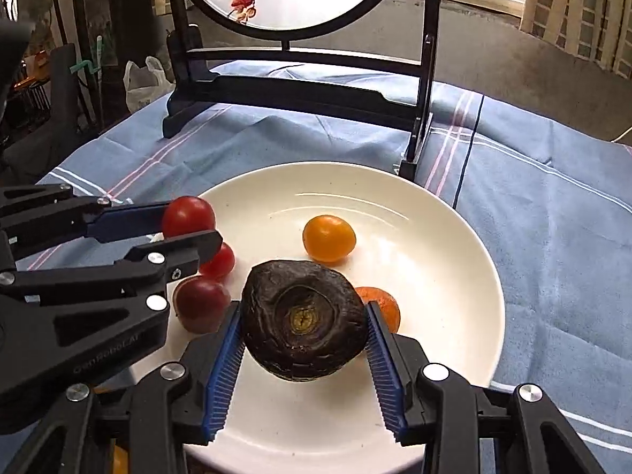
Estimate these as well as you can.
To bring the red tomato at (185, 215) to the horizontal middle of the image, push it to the right.
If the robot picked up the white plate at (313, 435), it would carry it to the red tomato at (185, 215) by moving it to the left in the frame.
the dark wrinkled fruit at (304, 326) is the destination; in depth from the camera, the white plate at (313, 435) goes closer
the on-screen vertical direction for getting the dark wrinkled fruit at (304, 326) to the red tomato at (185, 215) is up
